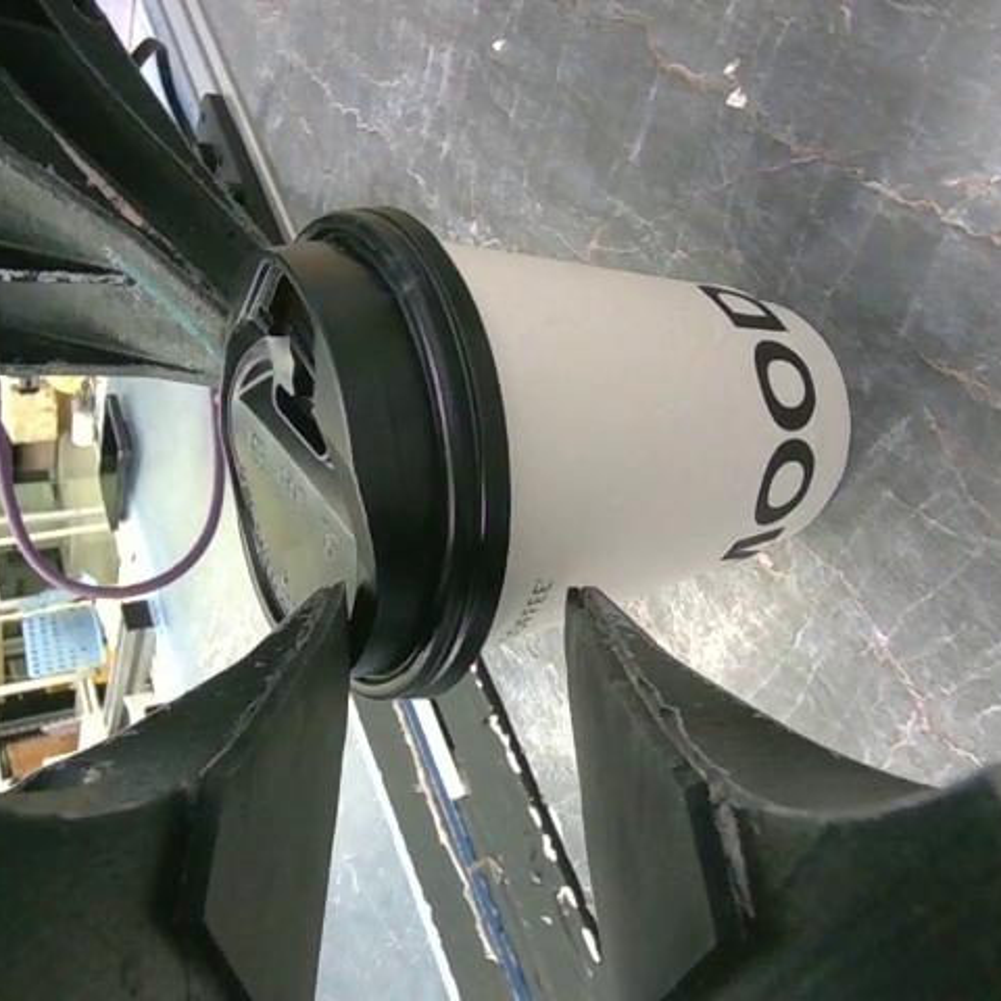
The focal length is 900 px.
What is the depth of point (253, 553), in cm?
18.7
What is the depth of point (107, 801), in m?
0.063
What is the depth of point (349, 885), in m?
0.488
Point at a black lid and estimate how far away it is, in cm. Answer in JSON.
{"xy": [359, 422], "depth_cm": 13.2}
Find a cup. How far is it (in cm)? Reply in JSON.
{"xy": [526, 428], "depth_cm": 14.0}
